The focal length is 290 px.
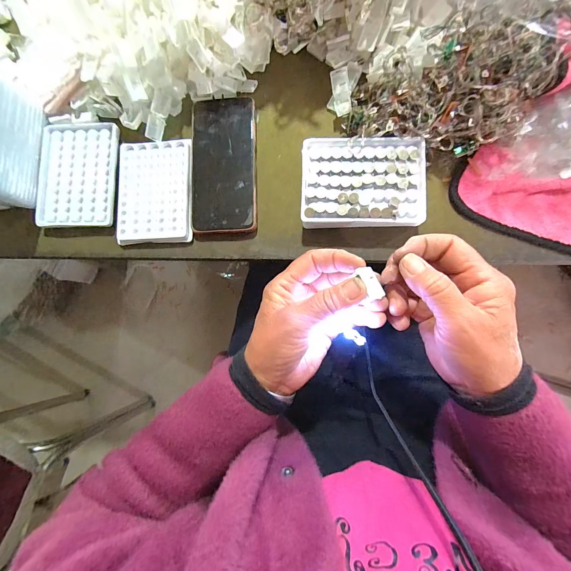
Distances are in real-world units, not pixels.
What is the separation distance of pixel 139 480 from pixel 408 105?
43.5 centimetres

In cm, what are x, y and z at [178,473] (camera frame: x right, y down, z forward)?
(-9.0, 15.7, 24.5)

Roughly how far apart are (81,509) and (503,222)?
483mm

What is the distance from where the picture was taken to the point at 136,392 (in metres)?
1.077

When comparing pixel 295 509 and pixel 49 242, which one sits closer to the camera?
pixel 295 509

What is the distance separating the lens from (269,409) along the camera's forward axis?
0.249 meters

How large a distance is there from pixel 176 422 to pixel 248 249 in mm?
191

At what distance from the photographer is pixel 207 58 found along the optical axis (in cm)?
30.8

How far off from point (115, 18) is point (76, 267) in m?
0.952

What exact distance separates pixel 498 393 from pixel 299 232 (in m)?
0.235

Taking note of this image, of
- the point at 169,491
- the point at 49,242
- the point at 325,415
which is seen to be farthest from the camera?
the point at 325,415

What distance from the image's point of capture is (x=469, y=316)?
0.659ft

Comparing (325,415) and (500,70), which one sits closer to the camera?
(500,70)

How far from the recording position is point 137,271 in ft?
3.611

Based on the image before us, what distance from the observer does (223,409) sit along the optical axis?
0.245 m

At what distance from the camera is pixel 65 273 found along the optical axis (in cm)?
102.1

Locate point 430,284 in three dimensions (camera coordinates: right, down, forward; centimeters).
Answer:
(10.4, 0.0, 21.1)

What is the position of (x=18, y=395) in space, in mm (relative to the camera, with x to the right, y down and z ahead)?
(-978, 402, 1073)

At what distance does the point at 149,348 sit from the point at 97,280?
336mm

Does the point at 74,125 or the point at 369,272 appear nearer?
the point at 369,272

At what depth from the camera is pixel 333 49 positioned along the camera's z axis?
0.349m

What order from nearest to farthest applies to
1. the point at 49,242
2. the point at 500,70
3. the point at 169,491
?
the point at 169,491
the point at 500,70
the point at 49,242

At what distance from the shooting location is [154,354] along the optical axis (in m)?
1.104
